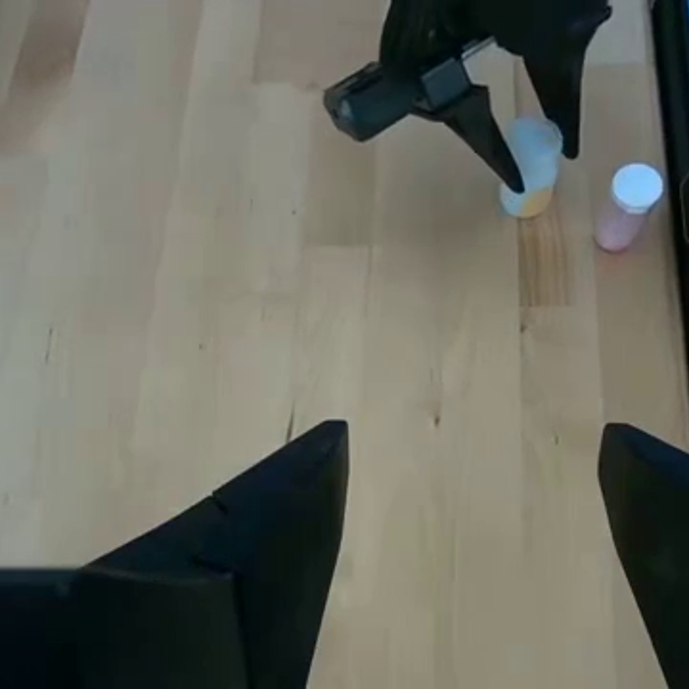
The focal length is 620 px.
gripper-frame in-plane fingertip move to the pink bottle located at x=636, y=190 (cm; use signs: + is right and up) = [10.5, 2.3]
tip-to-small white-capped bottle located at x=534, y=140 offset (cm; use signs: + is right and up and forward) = [5.3, 4.7, 26.6]
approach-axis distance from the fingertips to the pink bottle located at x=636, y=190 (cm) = 24.4
